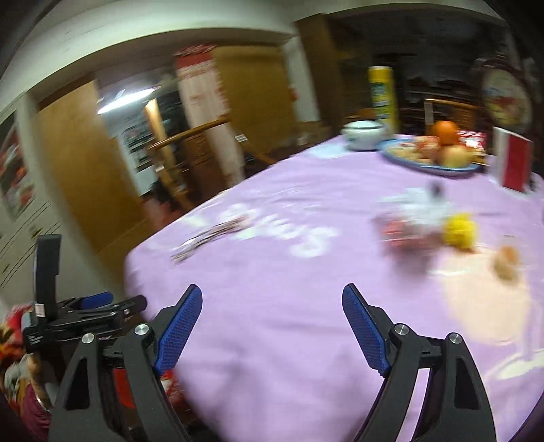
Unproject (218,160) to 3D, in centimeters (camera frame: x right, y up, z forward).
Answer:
(-31.9, 41.6, 114.0)

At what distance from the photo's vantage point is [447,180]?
34.6 centimetres

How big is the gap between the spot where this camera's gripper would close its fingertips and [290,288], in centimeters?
11.1

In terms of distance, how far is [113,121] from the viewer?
10.610ft

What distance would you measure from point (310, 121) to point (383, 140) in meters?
2.126

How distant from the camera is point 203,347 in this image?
0.182 meters

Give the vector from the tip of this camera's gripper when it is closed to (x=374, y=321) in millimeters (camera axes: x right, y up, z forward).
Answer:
(43, -3, -51)

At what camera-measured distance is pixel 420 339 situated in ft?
0.201

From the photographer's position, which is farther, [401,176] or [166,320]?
[401,176]

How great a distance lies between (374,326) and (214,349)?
0.165m

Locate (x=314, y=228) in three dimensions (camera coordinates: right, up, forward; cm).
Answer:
(6.3, 0.4, 31.9)

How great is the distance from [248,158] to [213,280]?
75.62 inches

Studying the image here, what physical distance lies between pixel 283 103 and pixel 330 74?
2.269 feet

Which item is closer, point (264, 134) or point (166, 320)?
point (166, 320)

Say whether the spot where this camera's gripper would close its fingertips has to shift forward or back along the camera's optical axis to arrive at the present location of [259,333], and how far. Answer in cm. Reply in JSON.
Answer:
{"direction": "forward", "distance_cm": 6.4}

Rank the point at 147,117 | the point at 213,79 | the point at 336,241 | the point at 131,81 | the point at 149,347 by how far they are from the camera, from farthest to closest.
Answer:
the point at 147,117, the point at 131,81, the point at 213,79, the point at 336,241, the point at 149,347

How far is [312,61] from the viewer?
6.000 ft

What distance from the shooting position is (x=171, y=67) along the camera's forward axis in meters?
1.949

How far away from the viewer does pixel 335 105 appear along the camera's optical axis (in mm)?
2039

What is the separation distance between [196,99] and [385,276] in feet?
6.306

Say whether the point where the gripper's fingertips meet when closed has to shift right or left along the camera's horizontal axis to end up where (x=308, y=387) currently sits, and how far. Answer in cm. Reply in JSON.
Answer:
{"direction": "right", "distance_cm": 2.7}

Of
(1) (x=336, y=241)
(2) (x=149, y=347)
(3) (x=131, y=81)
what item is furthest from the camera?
(3) (x=131, y=81)

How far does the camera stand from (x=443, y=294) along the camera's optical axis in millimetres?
164

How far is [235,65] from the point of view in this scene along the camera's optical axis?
161.8 cm

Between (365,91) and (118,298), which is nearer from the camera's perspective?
(118,298)

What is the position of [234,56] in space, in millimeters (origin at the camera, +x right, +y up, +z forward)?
(-405, 1810, 1565)

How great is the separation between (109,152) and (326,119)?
230.2 cm
